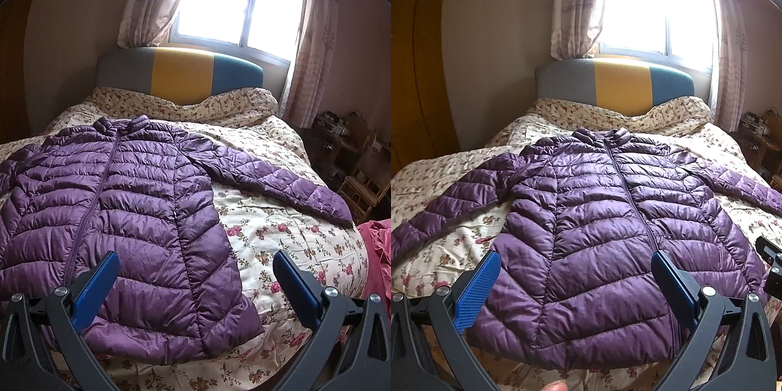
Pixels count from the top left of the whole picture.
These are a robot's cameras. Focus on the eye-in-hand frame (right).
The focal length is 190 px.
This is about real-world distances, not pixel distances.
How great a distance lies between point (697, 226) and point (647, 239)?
0.114m

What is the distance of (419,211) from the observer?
32.9 cm

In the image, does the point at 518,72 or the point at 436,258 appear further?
the point at 518,72

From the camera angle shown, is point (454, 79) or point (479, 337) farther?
point (454, 79)

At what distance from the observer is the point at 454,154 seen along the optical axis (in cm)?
58.1

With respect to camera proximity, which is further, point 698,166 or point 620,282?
point 698,166

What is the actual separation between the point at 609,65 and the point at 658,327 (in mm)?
1271

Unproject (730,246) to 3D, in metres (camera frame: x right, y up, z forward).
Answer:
(0.246, -0.083, 0.236)

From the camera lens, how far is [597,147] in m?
0.518

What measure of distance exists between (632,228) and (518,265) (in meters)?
0.164

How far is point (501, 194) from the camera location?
0.351 meters

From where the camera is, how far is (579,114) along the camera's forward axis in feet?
3.475

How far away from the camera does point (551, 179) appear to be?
0.376 m

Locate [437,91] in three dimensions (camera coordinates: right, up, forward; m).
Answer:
(-1.271, 0.924, 1.025)

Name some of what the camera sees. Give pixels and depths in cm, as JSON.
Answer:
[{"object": "headboard", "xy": [618, 81], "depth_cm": 100.6}, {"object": "purple puffer jacket", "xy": [601, 228], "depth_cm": 25.9}, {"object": "floral quilt", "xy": [462, 240], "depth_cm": 26.5}]

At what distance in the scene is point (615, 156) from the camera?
0.498 metres

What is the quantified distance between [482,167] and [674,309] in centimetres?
47.2

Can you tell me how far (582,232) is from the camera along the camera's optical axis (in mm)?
259
